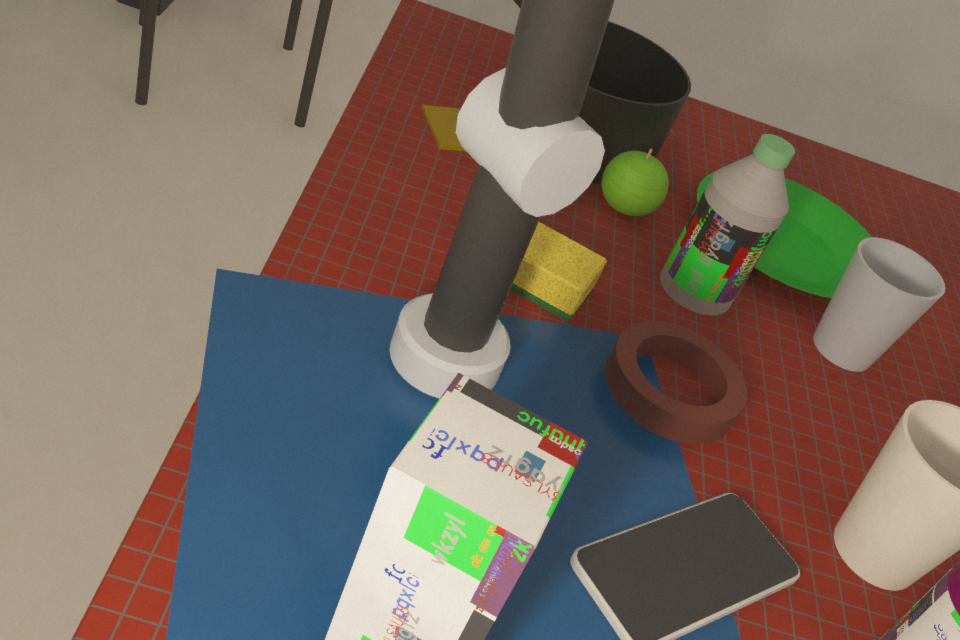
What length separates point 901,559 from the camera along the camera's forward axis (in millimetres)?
694

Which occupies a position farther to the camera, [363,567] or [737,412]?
[737,412]

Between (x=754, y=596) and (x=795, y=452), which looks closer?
(x=754, y=596)

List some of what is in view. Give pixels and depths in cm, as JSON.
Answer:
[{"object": "cup", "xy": [876, 303], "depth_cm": 85.1}, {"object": "phone", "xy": [684, 569], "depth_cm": 66.6}]

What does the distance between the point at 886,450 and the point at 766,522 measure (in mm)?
99

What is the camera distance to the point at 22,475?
1.614 metres

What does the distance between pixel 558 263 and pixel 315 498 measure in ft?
0.991

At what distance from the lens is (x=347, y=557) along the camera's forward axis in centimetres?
60.6

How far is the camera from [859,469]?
2.653 ft

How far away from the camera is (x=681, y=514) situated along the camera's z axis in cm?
70.2

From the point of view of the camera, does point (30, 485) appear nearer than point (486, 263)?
No

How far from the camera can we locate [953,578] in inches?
23.34

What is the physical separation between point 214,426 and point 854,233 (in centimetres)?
70.7

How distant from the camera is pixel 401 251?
83.9 cm

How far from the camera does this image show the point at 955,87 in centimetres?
263.3

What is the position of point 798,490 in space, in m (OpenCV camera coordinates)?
(0.238, 0.128, 0.769)

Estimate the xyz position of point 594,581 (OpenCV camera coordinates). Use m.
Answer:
(0.071, 0.162, 0.637)

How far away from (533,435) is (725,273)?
0.474 meters
